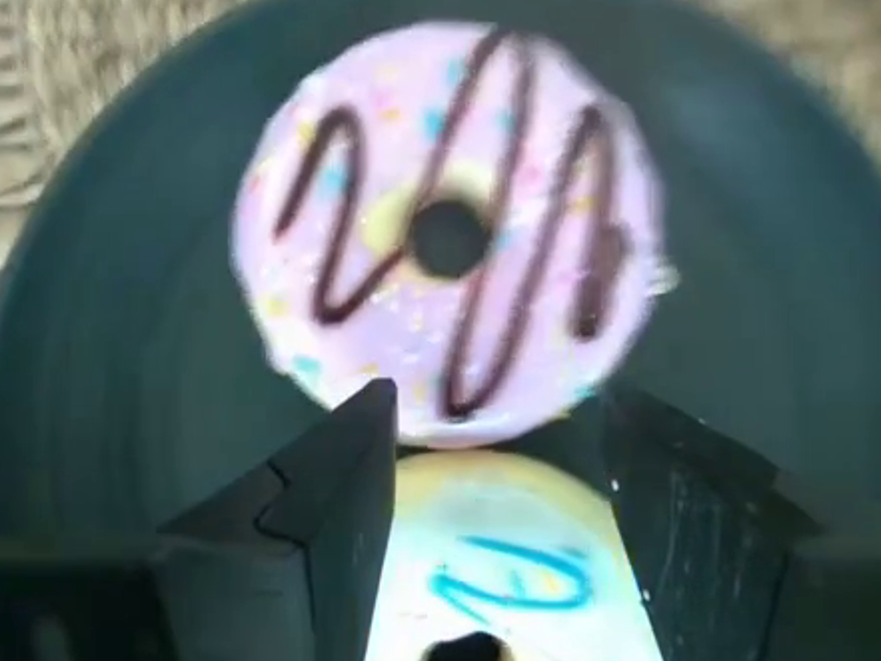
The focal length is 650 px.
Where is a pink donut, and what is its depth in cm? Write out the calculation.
Location: (448, 232)
Opposite edges: (305, 390), (592, 81)
Size in pixels = √((592 - 305)² + (390 - 81)²) = 422 px
True size ≈ 8.0 cm
Distance from the camera = focal length × true size / size in pixels = 650 × 8.0 / 422 = 12.3 cm
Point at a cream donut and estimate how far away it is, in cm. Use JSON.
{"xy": [488, 578], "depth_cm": 11.9}
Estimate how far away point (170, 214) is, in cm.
14.0
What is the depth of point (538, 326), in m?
0.123
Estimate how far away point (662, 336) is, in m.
0.155
